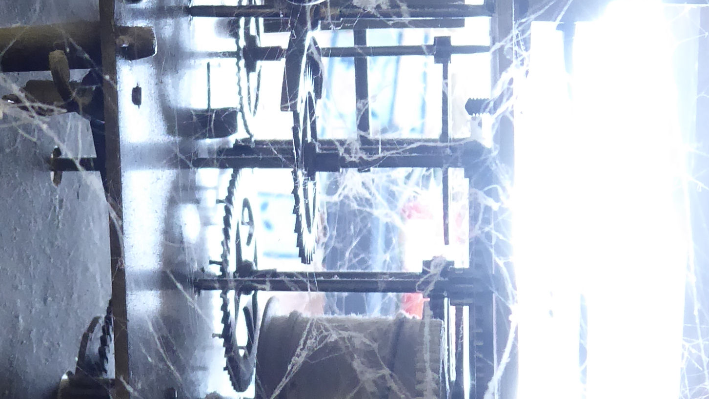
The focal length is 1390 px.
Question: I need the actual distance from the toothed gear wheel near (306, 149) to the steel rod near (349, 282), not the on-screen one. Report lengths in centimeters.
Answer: Close to 4.0 centimeters.

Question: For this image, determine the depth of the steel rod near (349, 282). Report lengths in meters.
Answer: The steel rod near (349, 282) sits about 0.261 meters away.

